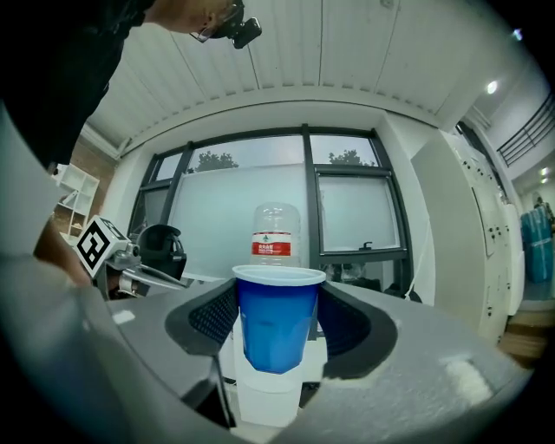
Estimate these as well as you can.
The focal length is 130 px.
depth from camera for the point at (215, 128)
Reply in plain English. I'd say 1448 millimeters.
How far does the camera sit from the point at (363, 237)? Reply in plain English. The point at (363, 237) sits about 1022 millimeters away.
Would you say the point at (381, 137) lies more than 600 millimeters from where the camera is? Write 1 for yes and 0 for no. 1
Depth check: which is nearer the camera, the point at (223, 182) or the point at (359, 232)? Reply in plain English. The point at (359, 232) is closer to the camera.
